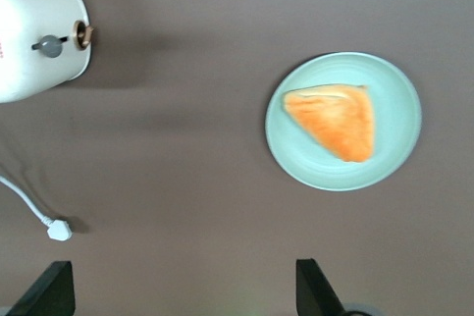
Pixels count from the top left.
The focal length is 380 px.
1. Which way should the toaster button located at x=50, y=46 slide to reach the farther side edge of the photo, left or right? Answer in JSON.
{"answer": "right"}
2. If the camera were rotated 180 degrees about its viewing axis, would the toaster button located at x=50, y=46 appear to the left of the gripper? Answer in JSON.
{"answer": "no"}
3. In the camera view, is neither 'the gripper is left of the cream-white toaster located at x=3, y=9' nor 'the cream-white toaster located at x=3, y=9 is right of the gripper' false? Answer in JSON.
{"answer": "no"}
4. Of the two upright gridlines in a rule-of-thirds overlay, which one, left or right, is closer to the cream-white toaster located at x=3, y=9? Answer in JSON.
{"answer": "left"}
